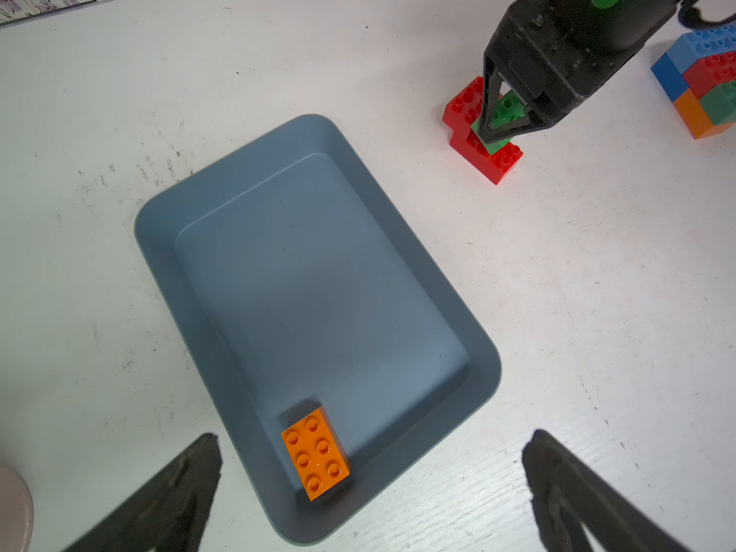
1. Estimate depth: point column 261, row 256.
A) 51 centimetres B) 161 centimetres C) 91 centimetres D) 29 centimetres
D
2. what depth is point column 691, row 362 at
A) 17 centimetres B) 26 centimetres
B
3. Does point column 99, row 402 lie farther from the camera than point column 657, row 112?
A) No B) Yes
A
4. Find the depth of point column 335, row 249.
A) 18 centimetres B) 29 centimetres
B
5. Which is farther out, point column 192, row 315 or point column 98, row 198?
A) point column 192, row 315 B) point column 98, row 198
B
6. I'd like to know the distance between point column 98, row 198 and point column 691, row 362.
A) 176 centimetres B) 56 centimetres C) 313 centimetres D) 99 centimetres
B
